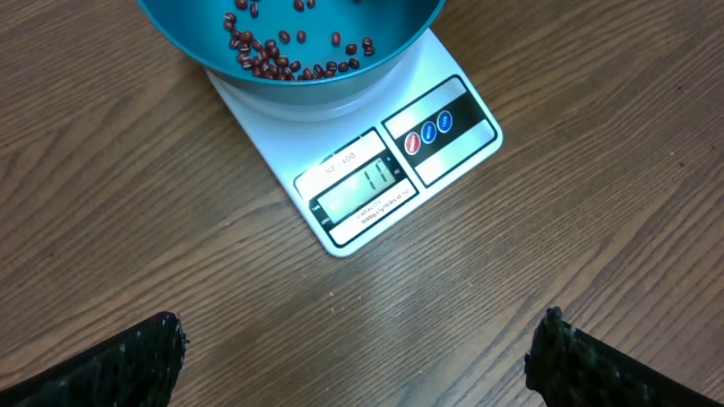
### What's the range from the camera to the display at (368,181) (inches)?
9.8 inches.

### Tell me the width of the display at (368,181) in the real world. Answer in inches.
0.8 inches.

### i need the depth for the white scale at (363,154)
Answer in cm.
24.8 centimeters.

